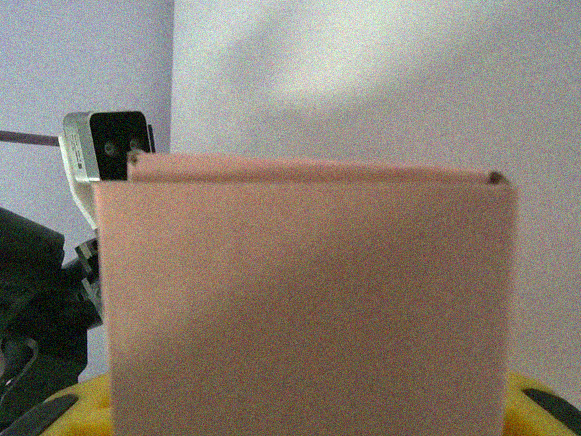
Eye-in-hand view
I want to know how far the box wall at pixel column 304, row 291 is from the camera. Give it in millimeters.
approximately 50 millimetres

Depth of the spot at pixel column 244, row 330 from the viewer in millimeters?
approximately 50 millimetres

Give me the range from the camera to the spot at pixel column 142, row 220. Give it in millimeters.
approximately 48 millimetres

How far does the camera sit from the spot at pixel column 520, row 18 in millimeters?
approximately 108 millimetres

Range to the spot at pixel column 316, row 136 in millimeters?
approximately 204 millimetres

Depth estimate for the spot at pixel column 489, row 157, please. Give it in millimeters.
approximately 117 millimetres

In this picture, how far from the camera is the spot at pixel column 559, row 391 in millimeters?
approximately 100 millimetres

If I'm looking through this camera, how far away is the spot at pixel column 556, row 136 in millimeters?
approximately 100 millimetres

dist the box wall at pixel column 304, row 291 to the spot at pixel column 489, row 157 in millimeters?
approximately 97 millimetres

